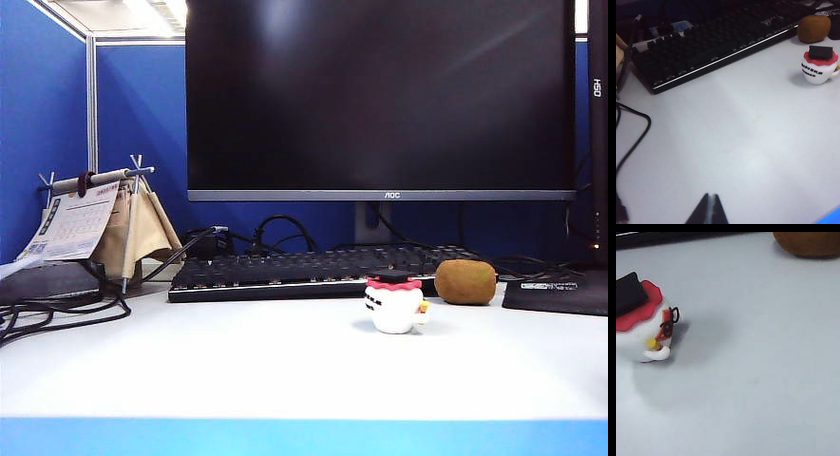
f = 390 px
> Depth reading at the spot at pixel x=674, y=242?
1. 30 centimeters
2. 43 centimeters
2.
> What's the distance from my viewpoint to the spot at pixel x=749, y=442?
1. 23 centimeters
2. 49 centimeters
1.
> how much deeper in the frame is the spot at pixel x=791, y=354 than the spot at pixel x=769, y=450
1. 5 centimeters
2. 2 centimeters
1.
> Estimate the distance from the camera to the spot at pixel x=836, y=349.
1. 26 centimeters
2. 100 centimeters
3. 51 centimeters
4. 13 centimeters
1.
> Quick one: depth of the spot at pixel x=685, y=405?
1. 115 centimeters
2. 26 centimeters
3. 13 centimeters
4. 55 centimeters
2.
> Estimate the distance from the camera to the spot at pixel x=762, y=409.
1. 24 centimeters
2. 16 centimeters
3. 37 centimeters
1.
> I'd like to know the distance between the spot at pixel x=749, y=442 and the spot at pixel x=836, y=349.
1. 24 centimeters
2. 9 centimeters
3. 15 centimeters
2.
